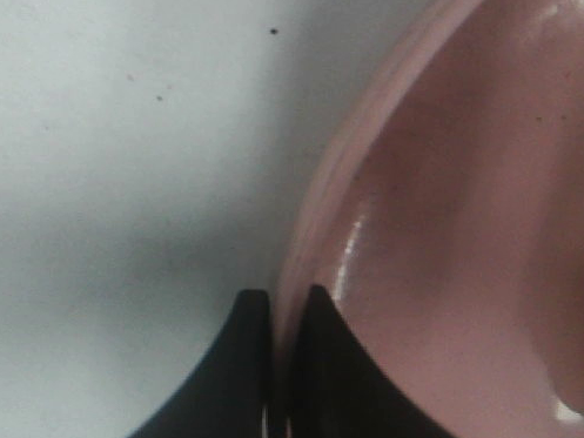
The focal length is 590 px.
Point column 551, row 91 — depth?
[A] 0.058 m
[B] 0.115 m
B
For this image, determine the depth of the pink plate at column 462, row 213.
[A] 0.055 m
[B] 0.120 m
B
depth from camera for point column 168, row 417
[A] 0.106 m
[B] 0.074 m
B
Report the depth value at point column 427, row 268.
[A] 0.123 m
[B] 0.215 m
A
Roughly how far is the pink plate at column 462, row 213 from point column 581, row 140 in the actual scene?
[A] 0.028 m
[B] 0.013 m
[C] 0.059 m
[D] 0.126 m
A
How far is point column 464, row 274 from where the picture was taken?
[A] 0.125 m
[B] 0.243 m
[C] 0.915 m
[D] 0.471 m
A
